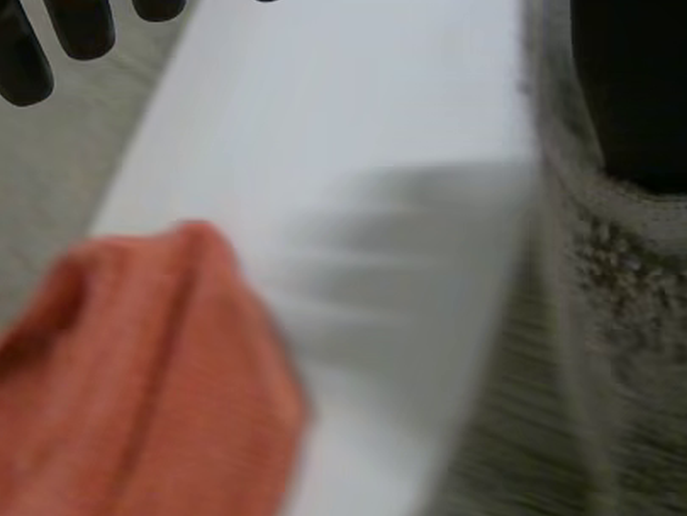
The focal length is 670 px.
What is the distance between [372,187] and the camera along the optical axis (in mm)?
265

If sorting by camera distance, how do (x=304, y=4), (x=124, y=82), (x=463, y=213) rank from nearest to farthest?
(x=463, y=213)
(x=304, y=4)
(x=124, y=82)

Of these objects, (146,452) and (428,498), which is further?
(146,452)

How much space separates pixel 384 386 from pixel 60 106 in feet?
1.46

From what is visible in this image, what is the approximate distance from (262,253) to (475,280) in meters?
0.13

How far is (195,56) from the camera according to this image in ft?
1.74

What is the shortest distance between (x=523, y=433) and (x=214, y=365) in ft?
0.47

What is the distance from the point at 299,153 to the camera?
320mm

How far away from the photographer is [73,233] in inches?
21.75

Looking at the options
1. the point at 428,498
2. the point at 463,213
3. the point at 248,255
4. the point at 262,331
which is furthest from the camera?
the point at 248,255

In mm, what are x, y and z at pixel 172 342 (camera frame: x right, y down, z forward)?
(-83, 41, 318)

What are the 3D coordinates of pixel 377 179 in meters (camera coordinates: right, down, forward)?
(0.013, -0.031, 0.264)

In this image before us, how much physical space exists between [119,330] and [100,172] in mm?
270

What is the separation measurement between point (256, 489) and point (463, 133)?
0.468 ft

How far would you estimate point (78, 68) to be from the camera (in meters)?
0.55

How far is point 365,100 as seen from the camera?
295mm

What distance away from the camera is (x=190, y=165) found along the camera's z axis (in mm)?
426

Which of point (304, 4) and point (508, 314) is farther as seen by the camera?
point (304, 4)

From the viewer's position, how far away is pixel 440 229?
226mm

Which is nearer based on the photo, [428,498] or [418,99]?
[428,498]

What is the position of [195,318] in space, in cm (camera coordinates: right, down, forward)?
(-7.0, 2.8, 31.0)

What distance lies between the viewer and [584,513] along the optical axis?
0.16 meters

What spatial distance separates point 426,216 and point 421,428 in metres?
0.07
